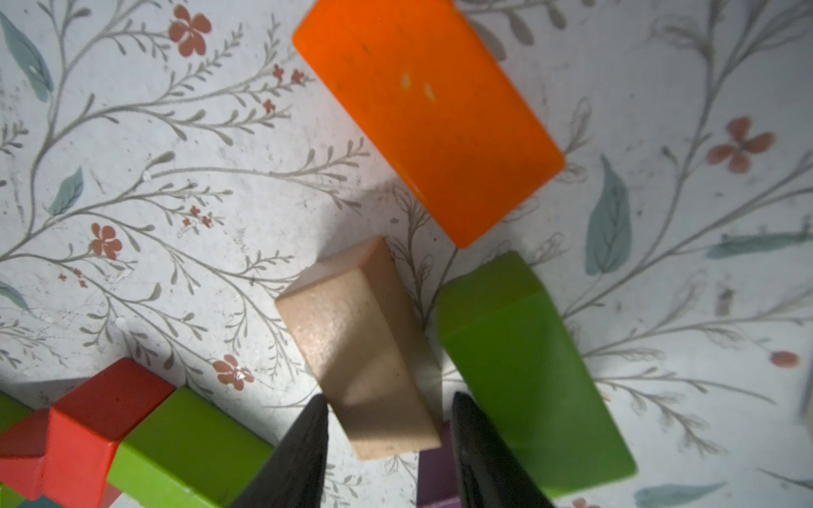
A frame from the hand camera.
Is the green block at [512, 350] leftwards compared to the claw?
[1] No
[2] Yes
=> [1] No
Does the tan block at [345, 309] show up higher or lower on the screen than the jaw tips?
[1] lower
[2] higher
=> [2] higher
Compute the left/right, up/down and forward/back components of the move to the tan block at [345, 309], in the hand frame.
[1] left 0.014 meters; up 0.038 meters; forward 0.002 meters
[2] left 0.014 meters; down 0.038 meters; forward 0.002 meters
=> [1] left 0.014 meters; up 0.038 meters; forward 0.002 meters
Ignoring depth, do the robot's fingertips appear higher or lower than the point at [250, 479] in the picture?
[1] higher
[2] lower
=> [1] higher
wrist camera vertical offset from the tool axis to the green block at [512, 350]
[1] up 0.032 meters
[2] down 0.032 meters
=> [1] up 0.032 meters
